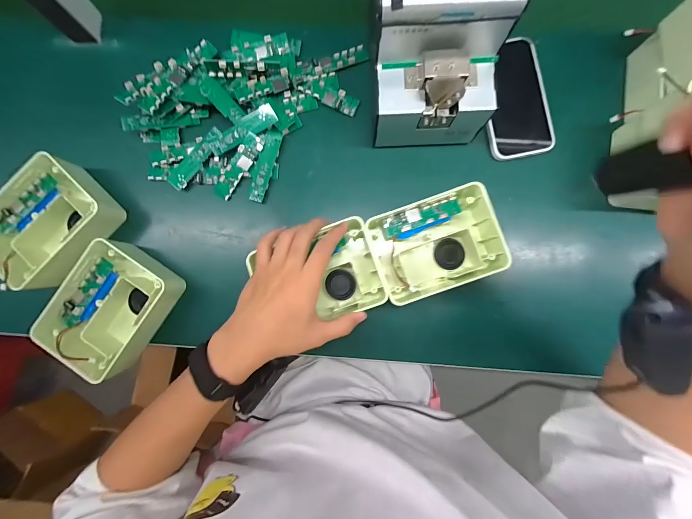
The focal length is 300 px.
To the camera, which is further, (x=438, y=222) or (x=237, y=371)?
(x=438, y=222)

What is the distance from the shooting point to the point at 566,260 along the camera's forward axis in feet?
1.211

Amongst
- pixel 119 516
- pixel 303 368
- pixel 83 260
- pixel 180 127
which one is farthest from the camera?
pixel 303 368

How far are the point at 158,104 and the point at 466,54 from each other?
35.7cm

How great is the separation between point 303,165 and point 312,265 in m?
0.164

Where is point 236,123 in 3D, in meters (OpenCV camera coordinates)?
(-0.140, -0.174, 0.379)

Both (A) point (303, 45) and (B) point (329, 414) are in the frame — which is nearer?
(B) point (329, 414)

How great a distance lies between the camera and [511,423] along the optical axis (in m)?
0.436

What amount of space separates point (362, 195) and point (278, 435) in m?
0.312

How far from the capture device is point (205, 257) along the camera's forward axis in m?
0.401

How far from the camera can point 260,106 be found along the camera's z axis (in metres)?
0.381

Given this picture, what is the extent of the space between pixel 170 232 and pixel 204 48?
243 mm

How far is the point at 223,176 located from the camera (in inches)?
15.26

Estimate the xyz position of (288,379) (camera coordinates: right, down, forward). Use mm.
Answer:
(-87, 182, 453)

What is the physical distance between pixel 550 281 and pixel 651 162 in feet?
0.740

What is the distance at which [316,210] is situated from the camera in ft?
1.302

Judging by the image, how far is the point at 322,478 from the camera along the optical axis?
264 millimetres

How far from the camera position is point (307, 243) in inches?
12.30

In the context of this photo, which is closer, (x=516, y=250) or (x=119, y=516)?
(x=119, y=516)

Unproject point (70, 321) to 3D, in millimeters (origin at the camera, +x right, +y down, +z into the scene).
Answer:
(-334, 76, 361)

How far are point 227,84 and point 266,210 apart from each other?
0.173 m

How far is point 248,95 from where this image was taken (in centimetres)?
37.9

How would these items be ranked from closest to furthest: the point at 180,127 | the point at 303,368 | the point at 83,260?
the point at 83,260 → the point at 180,127 → the point at 303,368
